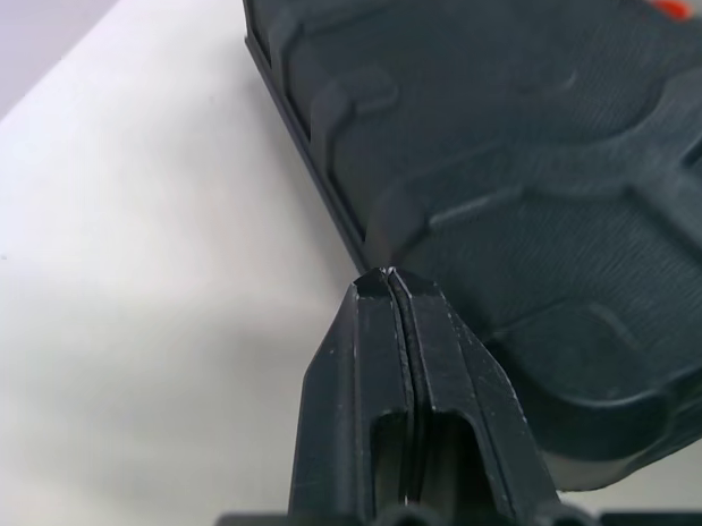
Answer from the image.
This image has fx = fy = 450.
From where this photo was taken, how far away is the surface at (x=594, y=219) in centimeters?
approximately 10.5 cm
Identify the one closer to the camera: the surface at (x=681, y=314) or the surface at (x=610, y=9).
the surface at (x=681, y=314)
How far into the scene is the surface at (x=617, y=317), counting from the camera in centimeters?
approximately 9.1 cm
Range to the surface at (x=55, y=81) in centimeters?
approximately 24.2 cm
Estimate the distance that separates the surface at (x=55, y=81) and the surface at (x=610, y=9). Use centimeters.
approximately 26.7 cm
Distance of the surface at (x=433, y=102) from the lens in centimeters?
approximately 13.5 cm
